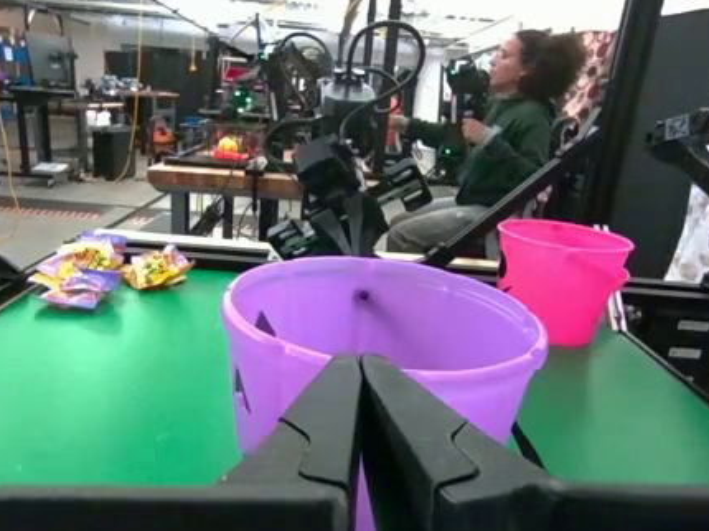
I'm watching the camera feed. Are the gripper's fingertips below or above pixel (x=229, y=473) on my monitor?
Above
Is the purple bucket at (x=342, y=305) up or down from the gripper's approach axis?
Down
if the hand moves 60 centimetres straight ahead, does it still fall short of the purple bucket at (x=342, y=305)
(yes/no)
No
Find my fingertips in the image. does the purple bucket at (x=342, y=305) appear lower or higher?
Higher
